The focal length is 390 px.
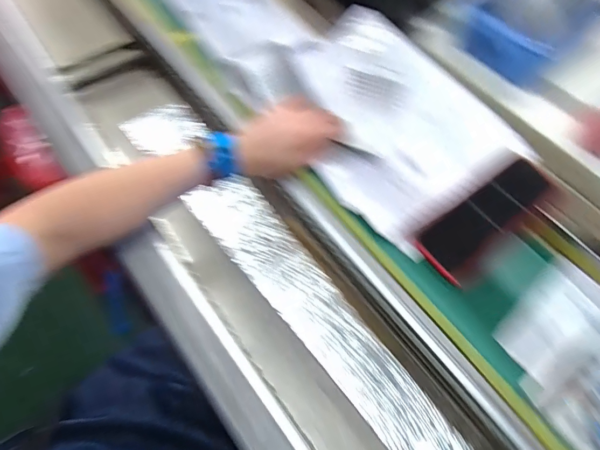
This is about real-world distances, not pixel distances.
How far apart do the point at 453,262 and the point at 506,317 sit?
74 millimetres

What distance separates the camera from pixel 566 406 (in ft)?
1.139

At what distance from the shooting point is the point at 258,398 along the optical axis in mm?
342

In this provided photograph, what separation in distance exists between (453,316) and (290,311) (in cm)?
19.5

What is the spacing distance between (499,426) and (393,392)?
124mm

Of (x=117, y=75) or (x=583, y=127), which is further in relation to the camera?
(x=117, y=75)

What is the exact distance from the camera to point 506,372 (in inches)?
14.43

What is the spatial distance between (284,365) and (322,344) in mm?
53

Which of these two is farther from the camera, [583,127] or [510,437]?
[583,127]

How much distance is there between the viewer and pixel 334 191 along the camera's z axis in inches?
17.41

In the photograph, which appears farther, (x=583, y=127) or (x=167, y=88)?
(x=167, y=88)

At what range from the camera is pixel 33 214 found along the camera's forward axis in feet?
1.143

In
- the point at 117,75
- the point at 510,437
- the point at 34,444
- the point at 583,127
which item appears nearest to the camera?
the point at 510,437

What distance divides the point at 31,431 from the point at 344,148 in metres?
0.476

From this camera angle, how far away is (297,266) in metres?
0.521

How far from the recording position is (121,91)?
0.647m

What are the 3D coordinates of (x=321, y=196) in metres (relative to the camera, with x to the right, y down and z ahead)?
(0.025, -0.033, 0.446)

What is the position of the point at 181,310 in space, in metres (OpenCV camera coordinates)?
(-0.117, 0.084, 0.380)

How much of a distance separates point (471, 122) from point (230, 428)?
43.8cm

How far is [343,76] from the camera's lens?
0.502 metres

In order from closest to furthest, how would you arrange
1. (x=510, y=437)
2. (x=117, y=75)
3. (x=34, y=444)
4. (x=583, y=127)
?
(x=510, y=437) → (x=34, y=444) → (x=583, y=127) → (x=117, y=75)

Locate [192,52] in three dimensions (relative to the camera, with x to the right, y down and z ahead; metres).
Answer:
(-0.157, -0.251, 0.561)

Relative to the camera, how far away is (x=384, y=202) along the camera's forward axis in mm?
436
